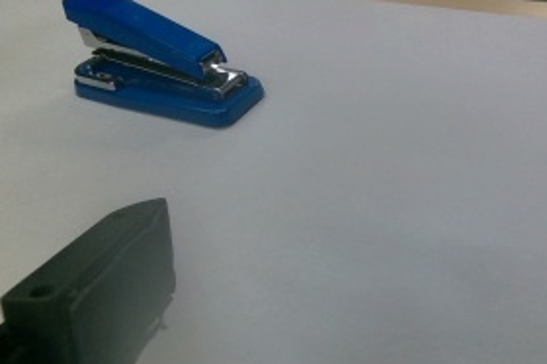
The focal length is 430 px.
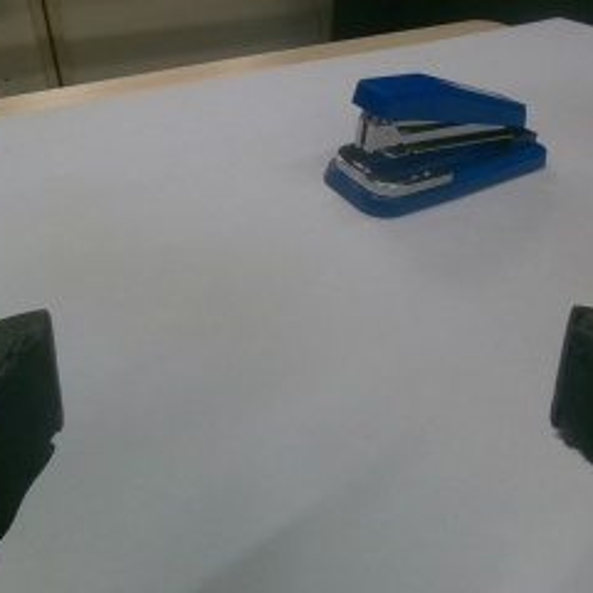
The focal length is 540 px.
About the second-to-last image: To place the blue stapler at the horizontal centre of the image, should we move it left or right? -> right
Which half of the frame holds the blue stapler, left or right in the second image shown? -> right
